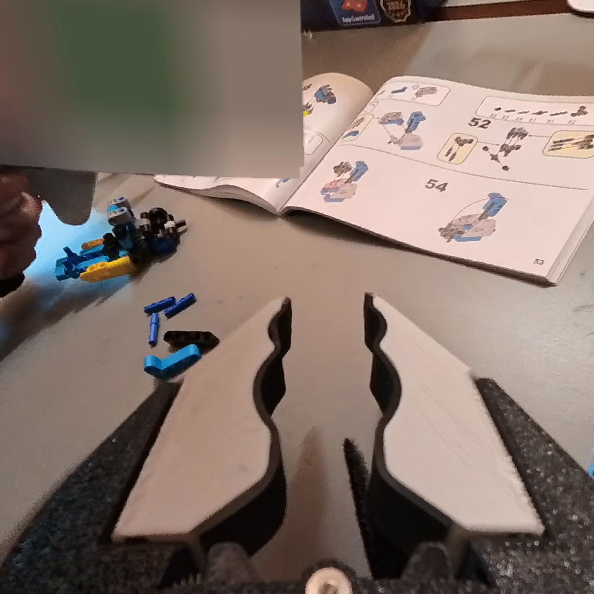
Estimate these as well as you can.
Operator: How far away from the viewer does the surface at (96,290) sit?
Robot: Looks like 34.5 centimeters.
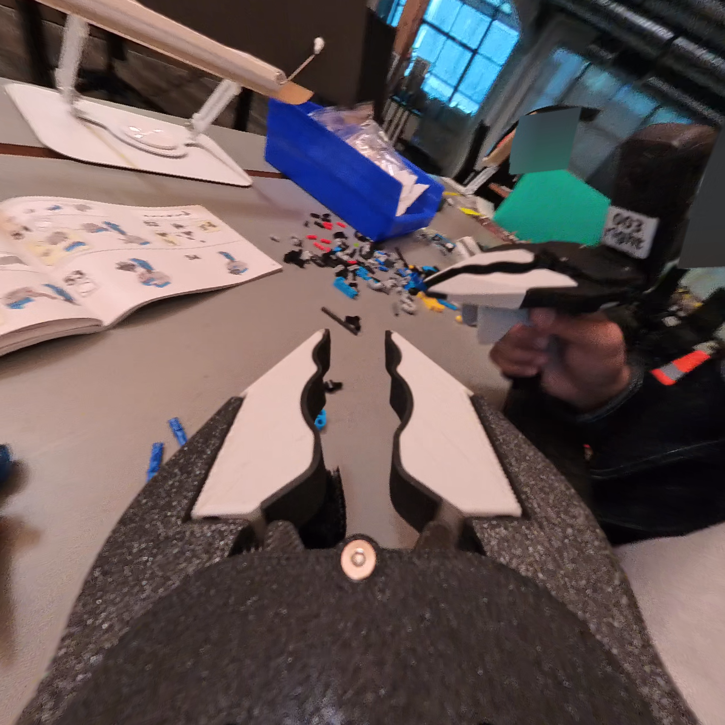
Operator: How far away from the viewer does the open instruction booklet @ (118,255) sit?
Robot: Looks like 23.1 centimeters.
